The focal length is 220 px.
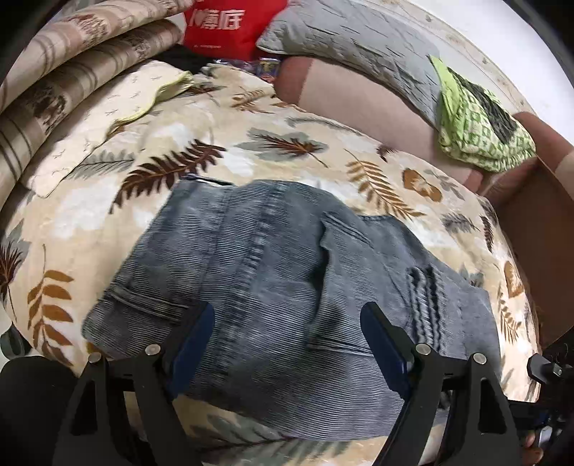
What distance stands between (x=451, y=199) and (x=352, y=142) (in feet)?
0.977

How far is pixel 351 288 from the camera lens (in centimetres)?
16.0

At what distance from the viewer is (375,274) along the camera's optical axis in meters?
0.184

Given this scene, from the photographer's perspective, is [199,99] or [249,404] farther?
[199,99]

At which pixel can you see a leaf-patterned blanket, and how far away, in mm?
(201,118), 271 mm

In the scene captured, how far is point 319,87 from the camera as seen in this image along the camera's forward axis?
498mm

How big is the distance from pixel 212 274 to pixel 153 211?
109 millimetres

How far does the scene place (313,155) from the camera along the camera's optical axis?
0.340 m

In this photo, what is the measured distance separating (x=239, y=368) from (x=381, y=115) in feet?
2.195

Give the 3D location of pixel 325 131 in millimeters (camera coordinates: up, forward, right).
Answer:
(251, 428, 84)

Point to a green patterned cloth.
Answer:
(477, 121)

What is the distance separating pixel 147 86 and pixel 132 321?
46.0 cm

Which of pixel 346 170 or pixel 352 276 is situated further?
pixel 346 170

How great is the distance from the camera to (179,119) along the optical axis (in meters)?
0.234

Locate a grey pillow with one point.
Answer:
[341, 36]

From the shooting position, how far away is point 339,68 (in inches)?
18.12

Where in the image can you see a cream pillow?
[100,121]

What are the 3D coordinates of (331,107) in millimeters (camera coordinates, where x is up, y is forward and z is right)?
(395, 527, 129)

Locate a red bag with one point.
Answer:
(219,25)

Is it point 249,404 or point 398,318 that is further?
point 398,318

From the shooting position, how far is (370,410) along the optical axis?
0.113 meters

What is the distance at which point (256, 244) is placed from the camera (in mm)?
162
